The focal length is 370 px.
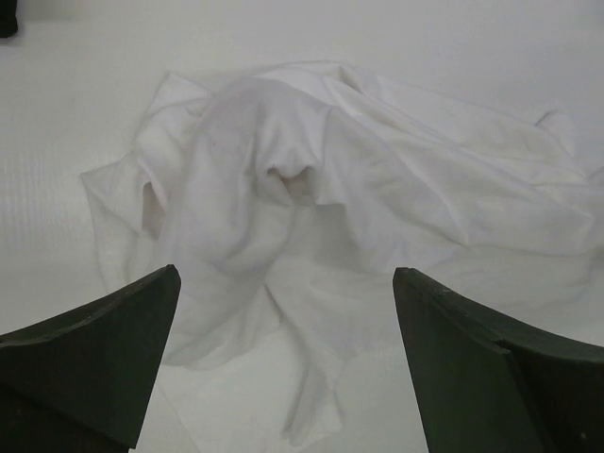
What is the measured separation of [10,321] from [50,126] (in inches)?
5.64

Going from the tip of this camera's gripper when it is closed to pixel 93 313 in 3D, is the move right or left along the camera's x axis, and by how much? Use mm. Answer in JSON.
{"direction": "left", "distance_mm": 48}

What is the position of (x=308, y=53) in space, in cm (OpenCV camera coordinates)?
(0.3, -13.7, 28.3)

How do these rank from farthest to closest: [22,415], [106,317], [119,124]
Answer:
[119,124]
[106,317]
[22,415]

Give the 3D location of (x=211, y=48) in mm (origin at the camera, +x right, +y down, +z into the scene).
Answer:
(-69, -135, 272)

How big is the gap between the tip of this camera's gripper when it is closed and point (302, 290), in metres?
0.15

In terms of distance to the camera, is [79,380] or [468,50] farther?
[468,50]

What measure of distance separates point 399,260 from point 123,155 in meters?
0.23

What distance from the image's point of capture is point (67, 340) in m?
0.08

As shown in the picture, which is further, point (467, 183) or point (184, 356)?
point (467, 183)

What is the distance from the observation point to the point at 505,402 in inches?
2.80

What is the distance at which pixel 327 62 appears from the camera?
0.934 ft

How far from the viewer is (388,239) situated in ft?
0.99

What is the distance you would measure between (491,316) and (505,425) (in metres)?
0.03

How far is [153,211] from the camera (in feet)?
0.90

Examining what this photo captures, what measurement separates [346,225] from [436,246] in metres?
0.08

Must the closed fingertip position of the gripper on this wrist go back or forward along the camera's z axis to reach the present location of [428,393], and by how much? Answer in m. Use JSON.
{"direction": "back", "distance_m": 0.038}

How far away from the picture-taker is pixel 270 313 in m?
0.29

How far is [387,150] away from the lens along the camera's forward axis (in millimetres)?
297

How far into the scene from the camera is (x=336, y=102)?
0.29 m

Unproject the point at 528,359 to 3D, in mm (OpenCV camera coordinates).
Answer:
(39, 22, 64)

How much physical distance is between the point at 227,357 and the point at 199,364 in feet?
0.07

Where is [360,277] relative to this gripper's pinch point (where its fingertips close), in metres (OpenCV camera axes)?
(0.052, 0.020, 0.153)

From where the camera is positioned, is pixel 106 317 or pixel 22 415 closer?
pixel 22 415

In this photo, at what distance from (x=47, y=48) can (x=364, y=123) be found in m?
0.23

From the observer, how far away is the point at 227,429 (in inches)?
11.58

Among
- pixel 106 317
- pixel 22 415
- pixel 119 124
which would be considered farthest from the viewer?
pixel 119 124
